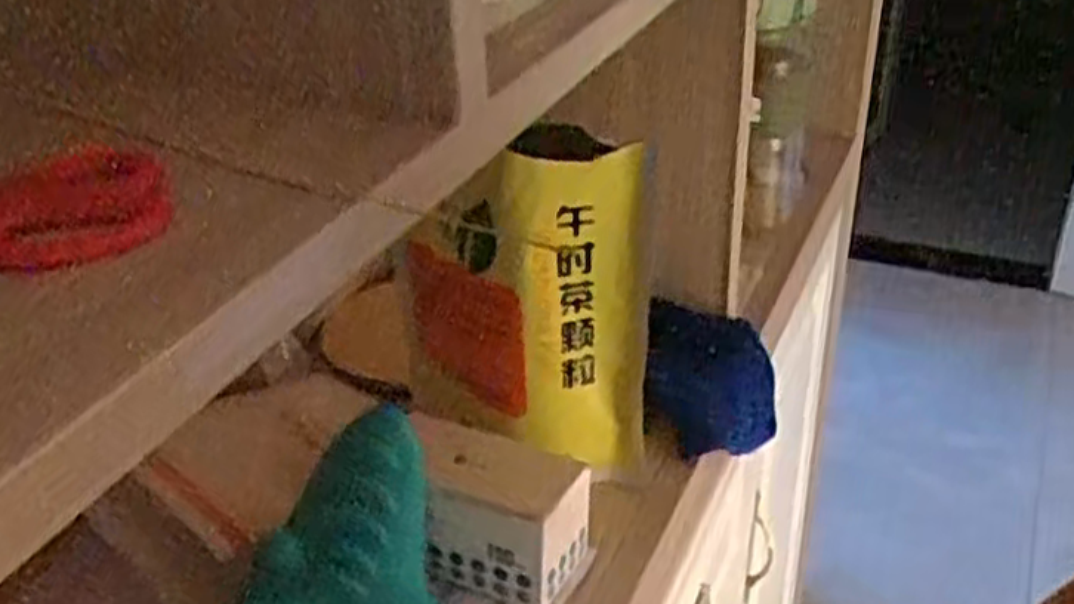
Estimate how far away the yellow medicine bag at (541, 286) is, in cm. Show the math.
Edges: (616, 149), (616, 471)
True span ≈ 18.9 cm
Span in the image = 471 − 149 = 322 px
Focal length ≈ 1030 px
Depth = focal length × true span ÷ span in the image = 1030 × 18.9 ÷ 322 = 60.5 cm
